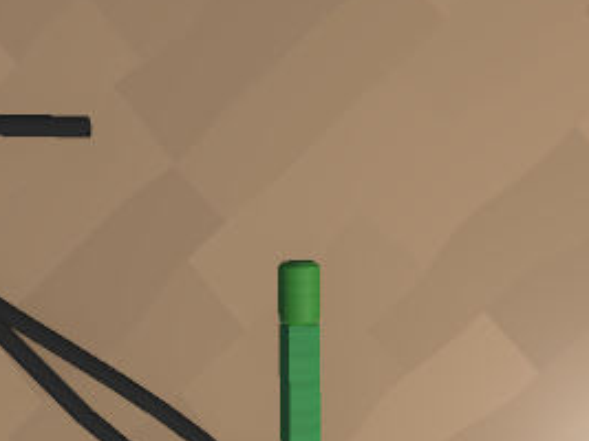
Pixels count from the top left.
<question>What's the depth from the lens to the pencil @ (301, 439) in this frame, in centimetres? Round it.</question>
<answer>13</answer>
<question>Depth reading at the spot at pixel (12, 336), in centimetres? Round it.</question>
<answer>13</answer>
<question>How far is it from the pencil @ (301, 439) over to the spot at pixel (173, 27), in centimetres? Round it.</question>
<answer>9</answer>
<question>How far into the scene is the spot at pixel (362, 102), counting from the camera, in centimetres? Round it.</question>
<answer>14</answer>
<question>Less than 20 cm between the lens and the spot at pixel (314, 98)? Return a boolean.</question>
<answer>True</answer>
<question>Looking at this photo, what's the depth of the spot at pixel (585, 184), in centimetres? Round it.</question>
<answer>14</answer>
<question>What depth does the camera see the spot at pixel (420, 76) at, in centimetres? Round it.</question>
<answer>14</answer>
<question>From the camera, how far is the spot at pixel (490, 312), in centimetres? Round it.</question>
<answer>14</answer>
